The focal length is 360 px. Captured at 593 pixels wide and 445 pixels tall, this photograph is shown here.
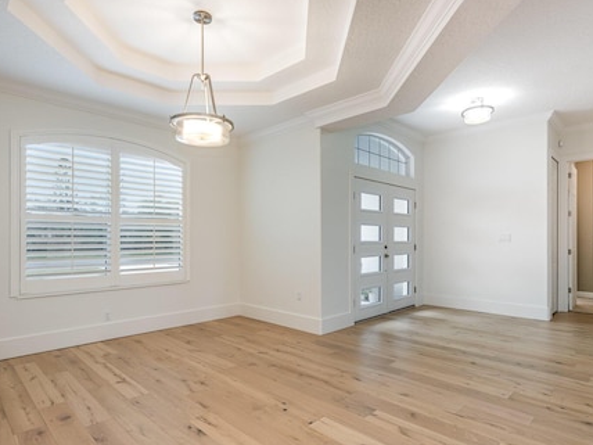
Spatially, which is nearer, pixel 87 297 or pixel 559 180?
pixel 87 297

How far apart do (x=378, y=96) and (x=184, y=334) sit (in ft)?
11.8

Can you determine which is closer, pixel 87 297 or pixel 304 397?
pixel 304 397

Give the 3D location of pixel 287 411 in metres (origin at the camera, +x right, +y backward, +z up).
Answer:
(-0.06, -2.41, -1.30)

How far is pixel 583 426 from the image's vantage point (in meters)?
2.19

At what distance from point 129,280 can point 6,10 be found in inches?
113

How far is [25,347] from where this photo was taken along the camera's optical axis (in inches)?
141

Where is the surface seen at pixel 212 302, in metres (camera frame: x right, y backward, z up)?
(-1.23, -5.19, -1.18)

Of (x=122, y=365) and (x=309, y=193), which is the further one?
(x=309, y=193)

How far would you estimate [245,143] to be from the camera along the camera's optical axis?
5.51 m

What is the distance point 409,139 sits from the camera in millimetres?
6004

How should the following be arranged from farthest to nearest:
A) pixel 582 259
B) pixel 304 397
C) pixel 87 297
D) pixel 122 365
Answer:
pixel 582 259
pixel 87 297
pixel 122 365
pixel 304 397

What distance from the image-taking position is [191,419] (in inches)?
91.2

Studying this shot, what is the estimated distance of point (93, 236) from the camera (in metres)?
4.11

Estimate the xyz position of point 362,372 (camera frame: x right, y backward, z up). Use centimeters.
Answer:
(58, -311, -133)

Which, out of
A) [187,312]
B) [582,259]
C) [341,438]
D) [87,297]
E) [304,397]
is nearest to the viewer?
[341,438]

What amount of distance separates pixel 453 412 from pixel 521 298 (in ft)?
11.7

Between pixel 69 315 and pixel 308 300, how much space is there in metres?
2.72

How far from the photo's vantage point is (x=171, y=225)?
4.81 metres

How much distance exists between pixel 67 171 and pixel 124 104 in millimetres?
976

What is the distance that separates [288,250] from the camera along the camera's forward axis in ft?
15.9

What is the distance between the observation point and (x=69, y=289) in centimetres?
390

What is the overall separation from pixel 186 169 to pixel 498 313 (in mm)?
5058
